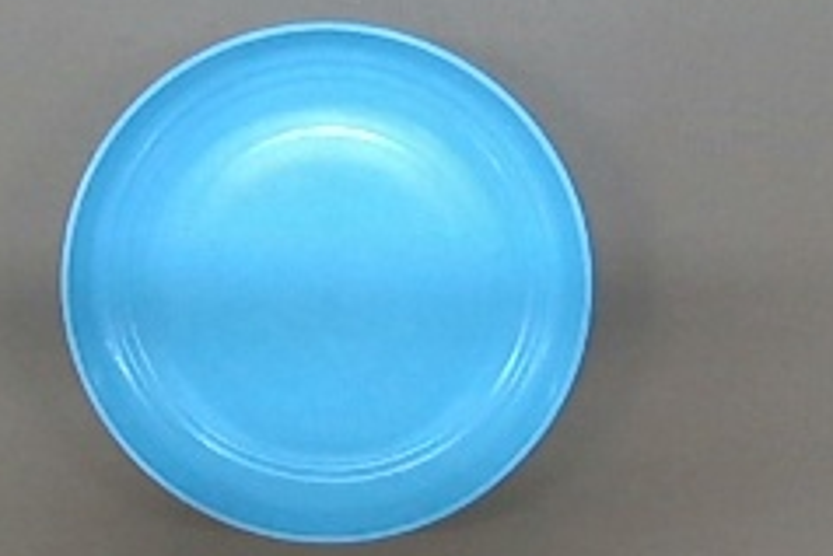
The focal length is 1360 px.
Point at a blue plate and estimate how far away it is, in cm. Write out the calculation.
Position in the image: (330, 284)
Edges: (61, 284), (593, 284)
Apparent size = 593 - 61 = 532 px
Physical size ~ 20.0 cm
Distance = focal length * physical size / apparent size = 1360 * 20.0 / 532 = 51.1 cm
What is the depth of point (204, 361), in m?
0.53
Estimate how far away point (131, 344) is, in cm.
52.4
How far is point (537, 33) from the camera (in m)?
0.51
